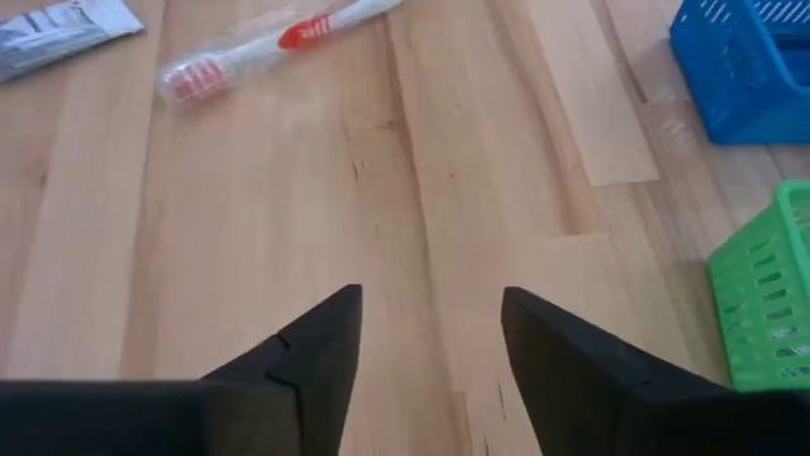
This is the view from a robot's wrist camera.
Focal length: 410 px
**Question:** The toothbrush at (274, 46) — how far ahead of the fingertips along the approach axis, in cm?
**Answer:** I'd say 16.1 centimetres.

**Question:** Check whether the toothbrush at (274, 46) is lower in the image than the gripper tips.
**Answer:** No.

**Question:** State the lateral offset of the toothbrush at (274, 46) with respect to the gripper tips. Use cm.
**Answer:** 8.4 centimetres left, more or less.

